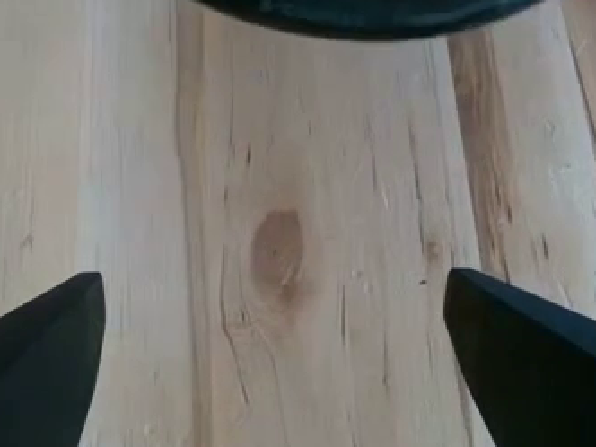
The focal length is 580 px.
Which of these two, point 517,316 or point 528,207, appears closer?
point 517,316

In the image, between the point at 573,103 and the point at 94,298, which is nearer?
the point at 94,298

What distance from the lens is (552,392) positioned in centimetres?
8.3

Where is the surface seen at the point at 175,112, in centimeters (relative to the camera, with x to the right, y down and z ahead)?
(-4.4, -4.0, 20.1)

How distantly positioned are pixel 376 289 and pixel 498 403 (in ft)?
0.323

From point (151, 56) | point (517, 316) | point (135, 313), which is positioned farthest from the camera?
point (151, 56)

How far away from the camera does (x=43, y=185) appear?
191mm

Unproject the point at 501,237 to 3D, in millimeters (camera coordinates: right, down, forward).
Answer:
(66, 4, 201)

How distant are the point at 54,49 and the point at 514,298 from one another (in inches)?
7.09

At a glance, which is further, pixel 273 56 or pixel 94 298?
pixel 273 56

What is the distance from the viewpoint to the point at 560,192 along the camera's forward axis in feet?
0.676

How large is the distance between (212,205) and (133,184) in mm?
28

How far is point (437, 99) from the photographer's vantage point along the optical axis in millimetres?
210

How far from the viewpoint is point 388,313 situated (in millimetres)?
192

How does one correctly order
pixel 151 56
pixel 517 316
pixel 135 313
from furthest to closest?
pixel 151 56
pixel 135 313
pixel 517 316

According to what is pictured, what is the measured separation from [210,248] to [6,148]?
0.267 ft

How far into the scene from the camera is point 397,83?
0.690 feet

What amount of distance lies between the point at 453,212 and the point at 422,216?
1.0 centimetres

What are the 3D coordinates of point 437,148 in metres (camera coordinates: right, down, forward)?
(0.047, -0.026, 0.206)

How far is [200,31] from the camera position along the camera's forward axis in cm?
20.9

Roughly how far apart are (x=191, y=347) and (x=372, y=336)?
5.8cm

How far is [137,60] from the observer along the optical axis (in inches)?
8.04

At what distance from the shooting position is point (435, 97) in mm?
210
